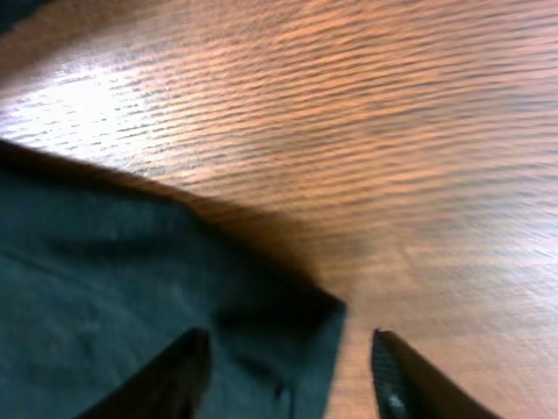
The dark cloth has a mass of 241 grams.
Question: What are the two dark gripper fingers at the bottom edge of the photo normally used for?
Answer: Gripping and picking things up

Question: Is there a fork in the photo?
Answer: No

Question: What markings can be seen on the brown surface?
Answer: It has streaky, wood-like grain lines in lighter and darker brown.

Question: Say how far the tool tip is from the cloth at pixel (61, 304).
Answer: around 0.089 meters

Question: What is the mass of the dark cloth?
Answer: 241 grams

